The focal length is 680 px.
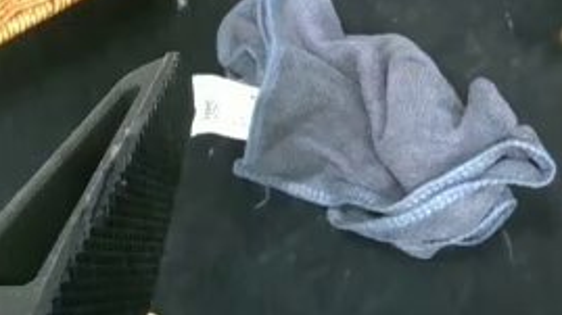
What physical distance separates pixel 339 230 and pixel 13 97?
15.7 centimetres

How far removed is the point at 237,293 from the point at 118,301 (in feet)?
0.672

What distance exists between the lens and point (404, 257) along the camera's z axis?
312mm

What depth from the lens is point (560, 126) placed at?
34.2 cm

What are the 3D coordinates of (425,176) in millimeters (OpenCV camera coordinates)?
(60, 8, 274)

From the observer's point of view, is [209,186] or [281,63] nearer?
[281,63]

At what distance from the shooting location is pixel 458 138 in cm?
26.8

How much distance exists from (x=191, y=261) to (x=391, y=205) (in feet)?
0.295

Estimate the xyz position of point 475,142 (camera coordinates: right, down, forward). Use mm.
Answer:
(79, -6, 268)

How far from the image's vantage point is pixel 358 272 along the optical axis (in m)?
0.308

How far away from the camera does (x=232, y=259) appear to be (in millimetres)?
305

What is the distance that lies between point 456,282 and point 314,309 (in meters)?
0.066

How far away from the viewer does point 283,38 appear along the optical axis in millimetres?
289

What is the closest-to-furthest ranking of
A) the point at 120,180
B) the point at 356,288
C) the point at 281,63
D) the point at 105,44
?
the point at 120,180 < the point at 281,63 < the point at 356,288 < the point at 105,44

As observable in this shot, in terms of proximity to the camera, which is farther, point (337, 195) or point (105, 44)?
point (105, 44)

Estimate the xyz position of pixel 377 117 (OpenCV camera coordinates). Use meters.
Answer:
(0.041, -0.017, 0.283)

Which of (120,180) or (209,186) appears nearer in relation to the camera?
(120,180)

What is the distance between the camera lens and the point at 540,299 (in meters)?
0.308

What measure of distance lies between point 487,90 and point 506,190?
45 millimetres

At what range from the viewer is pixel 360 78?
11.50 inches

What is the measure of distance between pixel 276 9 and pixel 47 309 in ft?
0.786

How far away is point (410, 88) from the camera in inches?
10.90

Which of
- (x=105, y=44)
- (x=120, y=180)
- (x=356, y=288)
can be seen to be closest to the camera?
(x=120, y=180)
